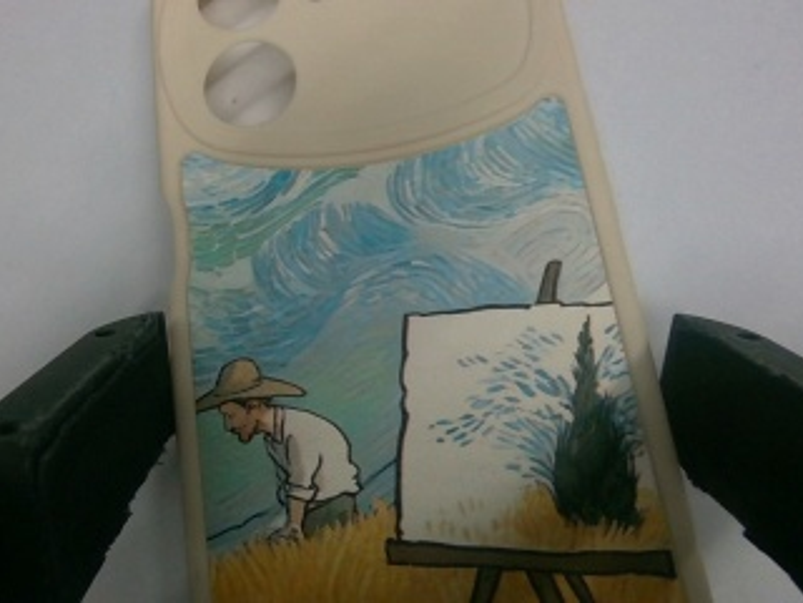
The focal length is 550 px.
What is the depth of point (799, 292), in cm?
10.3
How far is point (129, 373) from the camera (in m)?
0.075
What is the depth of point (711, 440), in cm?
7.6
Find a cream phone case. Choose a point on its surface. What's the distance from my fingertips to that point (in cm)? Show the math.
Where the fingertips would meet: pixel (413, 338), depth ≈ 11.4 cm
Cream phone case: pixel (430, 461), depth ≈ 7.9 cm
Forward = object depth − fingertip depth = 7.9 − 11.4 = -3.5 cm
Right of the fingertips ≈ 0.0 cm
Down from the fingertips ≈ 1.6 cm
Total distance = √(forward² + right² + down²) = √((-3.5)² + 0.0² + 1.6²) = 3.8 cm
